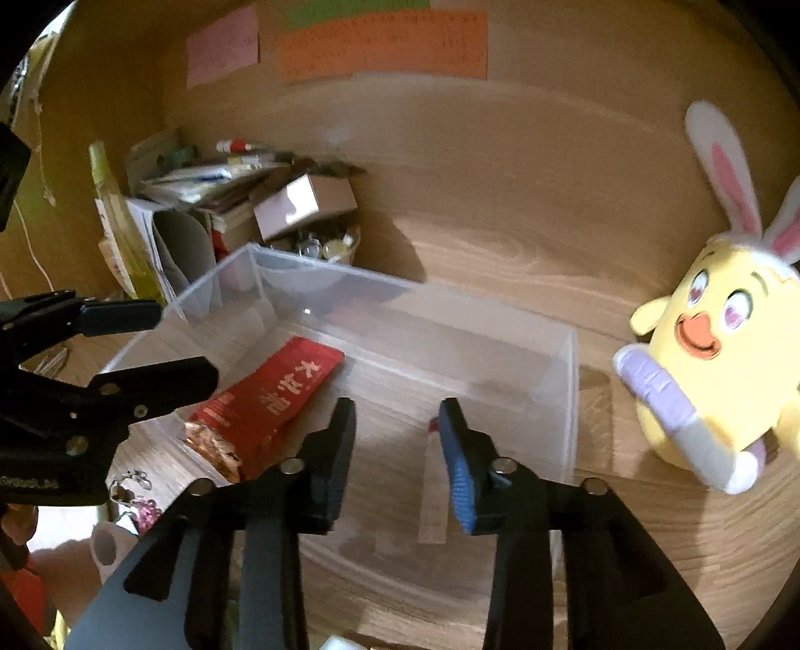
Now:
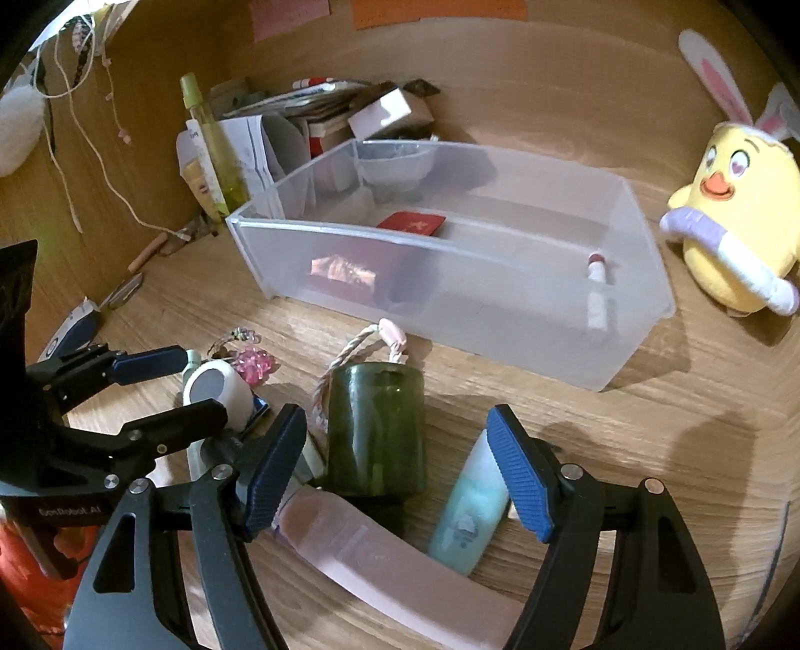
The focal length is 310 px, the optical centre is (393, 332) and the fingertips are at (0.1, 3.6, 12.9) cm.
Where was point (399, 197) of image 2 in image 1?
[302, 311]
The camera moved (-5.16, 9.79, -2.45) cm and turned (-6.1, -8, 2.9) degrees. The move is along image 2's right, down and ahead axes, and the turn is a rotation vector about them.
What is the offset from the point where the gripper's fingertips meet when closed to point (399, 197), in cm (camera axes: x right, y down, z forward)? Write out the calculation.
Match in image 1: (302, 311)
Lens distortion: too large to triangulate
Estimated depth ≈ 29.3 cm
Right of the camera ≈ 0.5 cm
Down from the camera ≈ -13.7 cm
Offset = (right, down, depth) - fingertips = (0.5, -13.7, 29.3) - (0.1, 3.6, 12.9) = (0.4, -17.3, 16.4) cm
Is that point where the fingertips would close? no
